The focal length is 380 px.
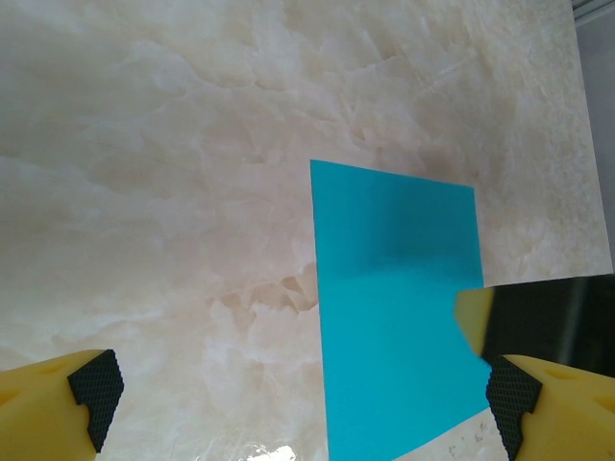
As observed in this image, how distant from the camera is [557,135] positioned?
1.638 ft

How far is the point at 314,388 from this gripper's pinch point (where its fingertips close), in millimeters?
127

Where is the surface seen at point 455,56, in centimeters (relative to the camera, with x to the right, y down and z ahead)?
(14.6, -16.8, 35.5)

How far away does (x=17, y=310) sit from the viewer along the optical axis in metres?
0.135

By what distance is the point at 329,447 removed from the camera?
211 millimetres

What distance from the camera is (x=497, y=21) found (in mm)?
424

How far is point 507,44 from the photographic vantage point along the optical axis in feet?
1.424

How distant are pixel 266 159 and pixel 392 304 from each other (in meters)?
0.130

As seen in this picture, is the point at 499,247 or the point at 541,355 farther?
the point at 499,247

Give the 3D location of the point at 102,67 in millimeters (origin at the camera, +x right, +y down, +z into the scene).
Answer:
(-87, -72, 163)

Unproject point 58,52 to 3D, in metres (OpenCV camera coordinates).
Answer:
(-0.100, -0.074, 0.153)

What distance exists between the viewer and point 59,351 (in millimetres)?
141

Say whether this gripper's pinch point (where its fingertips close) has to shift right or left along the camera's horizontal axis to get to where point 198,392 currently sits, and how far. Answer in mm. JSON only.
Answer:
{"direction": "left", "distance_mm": 48}

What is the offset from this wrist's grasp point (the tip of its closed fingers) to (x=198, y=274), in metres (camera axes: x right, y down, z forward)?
(-0.049, -0.015, 0.084)

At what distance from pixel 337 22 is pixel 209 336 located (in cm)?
22.1

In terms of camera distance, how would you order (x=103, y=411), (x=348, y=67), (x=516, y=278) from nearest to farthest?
(x=103, y=411)
(x=348, y=67)
(x=516, y=278)

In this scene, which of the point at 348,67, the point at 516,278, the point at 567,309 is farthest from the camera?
the point at 516,278

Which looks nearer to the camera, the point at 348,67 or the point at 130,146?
the point at 130,146

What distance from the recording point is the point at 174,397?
165 millimetres

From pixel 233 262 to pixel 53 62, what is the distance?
0.114 meters

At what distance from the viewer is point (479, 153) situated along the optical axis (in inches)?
14.09

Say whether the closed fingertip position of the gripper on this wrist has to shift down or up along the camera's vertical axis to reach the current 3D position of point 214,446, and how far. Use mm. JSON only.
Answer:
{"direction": "down", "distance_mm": 63}

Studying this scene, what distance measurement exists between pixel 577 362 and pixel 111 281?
19.7cm

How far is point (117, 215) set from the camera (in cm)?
16.0

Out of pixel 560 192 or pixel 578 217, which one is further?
pixel 578 217

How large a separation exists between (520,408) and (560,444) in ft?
0.040

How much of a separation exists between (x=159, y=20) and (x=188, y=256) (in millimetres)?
115
